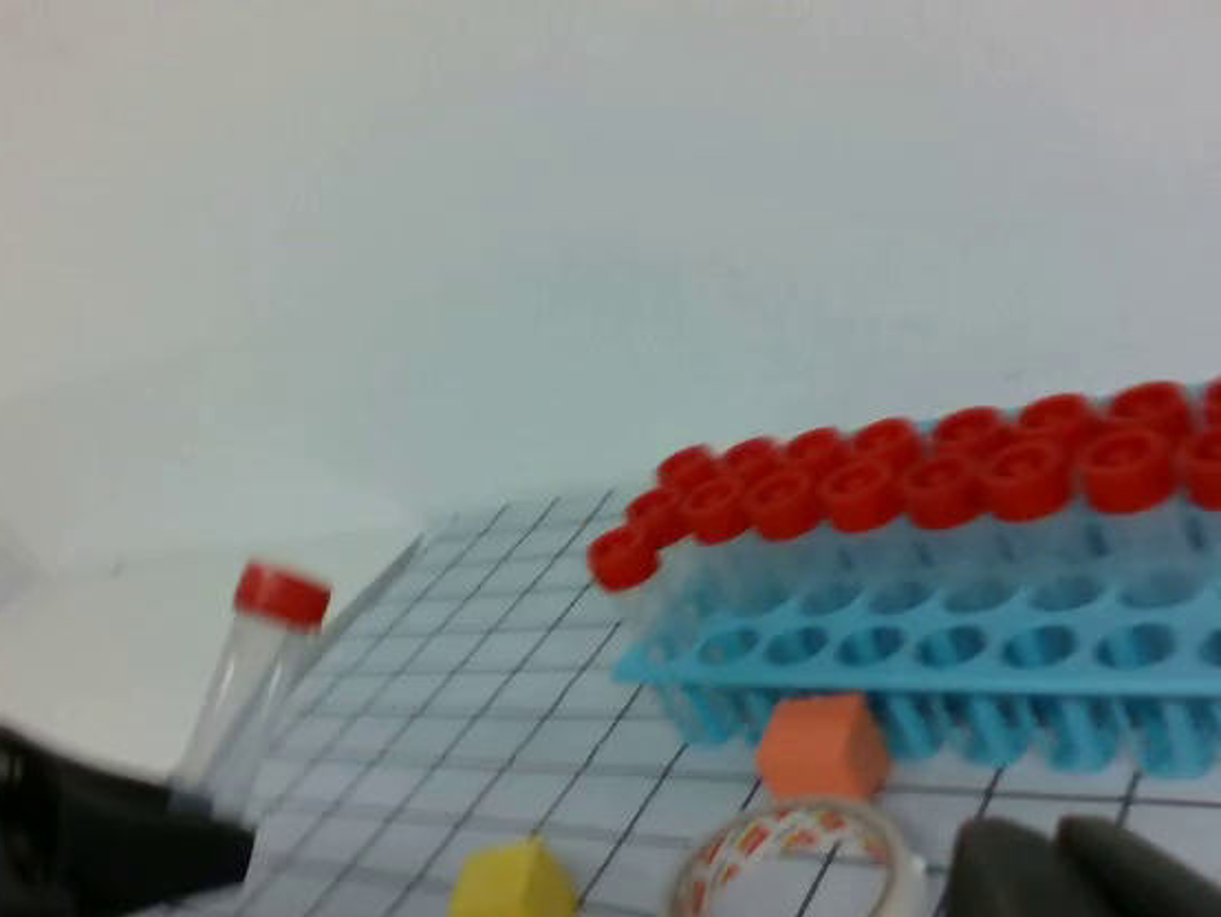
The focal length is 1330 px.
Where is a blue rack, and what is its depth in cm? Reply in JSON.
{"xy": [1081, 671], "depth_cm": 40.5}
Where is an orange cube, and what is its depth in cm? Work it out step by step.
Pixel: (820, 748)
Endpoints: (761, 747), (884, 747)
Apparent size = 884 − 761 = 123 px
Actual size ≈ 4.3 cm
Distance = focal length × actual size ÷ apparent size = 1330 × 4.3 ÷ 123 = 46.5 cm
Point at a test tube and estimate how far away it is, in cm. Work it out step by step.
Pixel: (860, 497)
Endpoints: (849, 464), (890, 579)
Apparent size = √((890 − 849)² + (579 − 464)²) = 122 px
Actual size ≈ 4.2 cm
Distance = focal length × actual size ÷ apparent size = 1330 × 4.2 ÷ 122 = 45.8 cm
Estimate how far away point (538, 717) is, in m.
0.65
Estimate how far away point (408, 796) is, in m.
0.64
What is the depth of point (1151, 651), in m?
0.41
